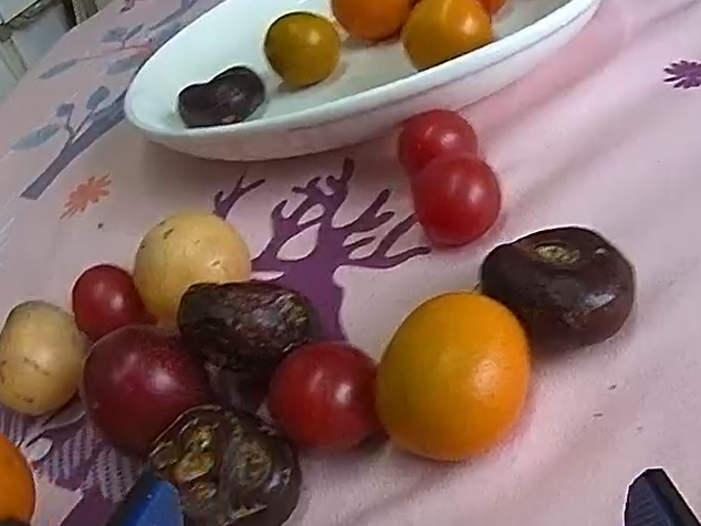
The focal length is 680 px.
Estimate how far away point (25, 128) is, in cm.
44.1
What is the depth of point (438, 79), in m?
0.22
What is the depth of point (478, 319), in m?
0.16
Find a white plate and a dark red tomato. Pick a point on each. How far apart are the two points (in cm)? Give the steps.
White plate: pixel (557, 14), depth ~ 23.2 cm
Dark red tomato: pixel (324, 388), depth ~ 16.4 cm
Difference across the image ~ 14.8 cm
Depth difference = 23.2 - 16.4 = 6.8 cm
Distance = sqrt(difference across the image**2 + depth difference**2) = sqrt(14.8**2 + 6.8**2) = 16.3 cm
